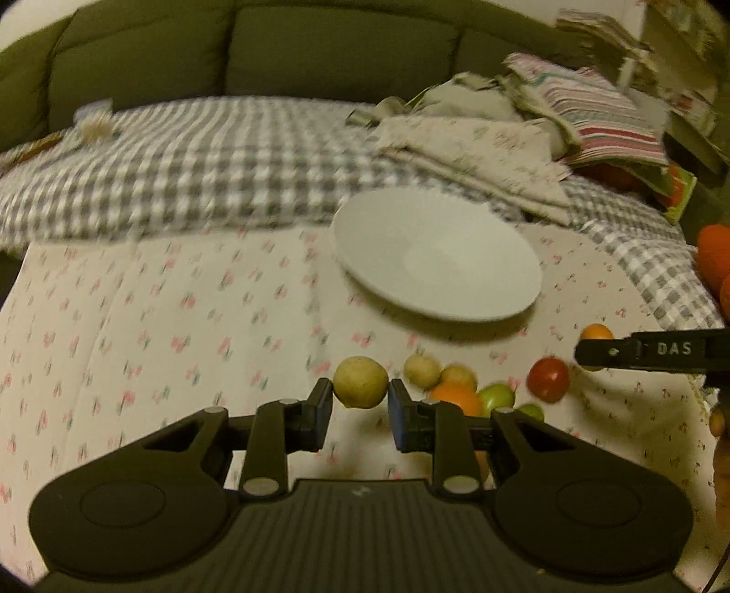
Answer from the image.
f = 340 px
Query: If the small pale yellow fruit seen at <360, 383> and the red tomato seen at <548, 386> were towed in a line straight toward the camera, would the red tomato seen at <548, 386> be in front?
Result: No.
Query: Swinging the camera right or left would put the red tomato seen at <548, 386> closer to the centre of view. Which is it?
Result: Right.
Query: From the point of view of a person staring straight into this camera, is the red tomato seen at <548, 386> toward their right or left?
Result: Left.
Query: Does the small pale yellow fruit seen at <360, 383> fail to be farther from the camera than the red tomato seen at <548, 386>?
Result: Yes.
